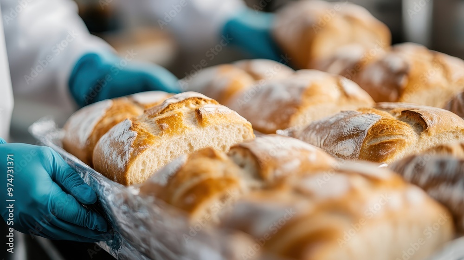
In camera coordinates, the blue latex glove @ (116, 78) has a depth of 32.0 inches.
